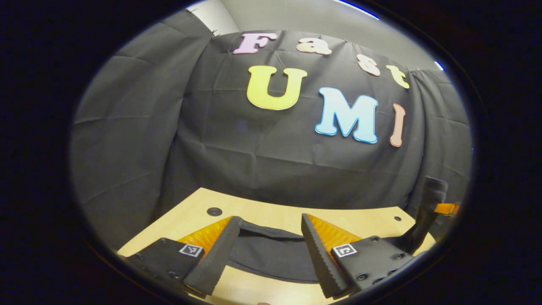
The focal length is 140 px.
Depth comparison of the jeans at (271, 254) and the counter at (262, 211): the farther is the counter.
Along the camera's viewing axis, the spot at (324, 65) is 633mm out.
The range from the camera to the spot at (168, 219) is 326mm.
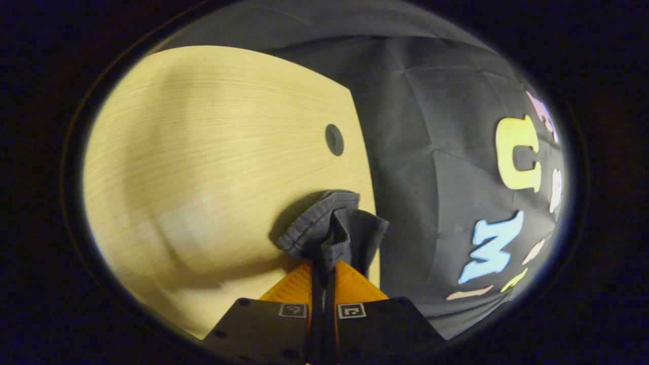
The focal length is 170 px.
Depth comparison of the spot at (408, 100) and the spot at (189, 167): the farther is the spot at (408, 100).
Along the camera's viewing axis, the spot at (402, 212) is 553mm out.
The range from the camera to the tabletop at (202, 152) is 105mm.
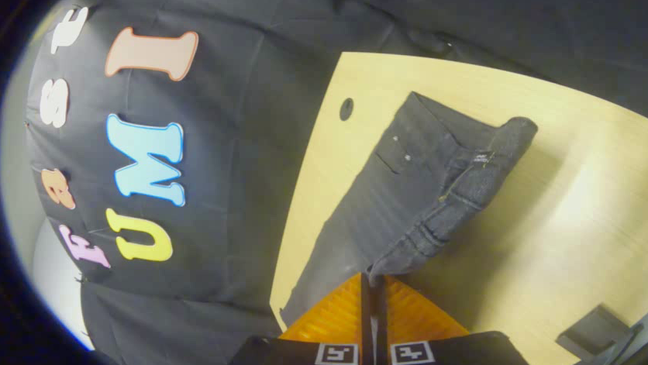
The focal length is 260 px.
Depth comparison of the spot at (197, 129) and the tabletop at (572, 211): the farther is the spot at (197, 129).
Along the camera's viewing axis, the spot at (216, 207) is 821mm out.
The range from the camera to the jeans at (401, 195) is 331mm.
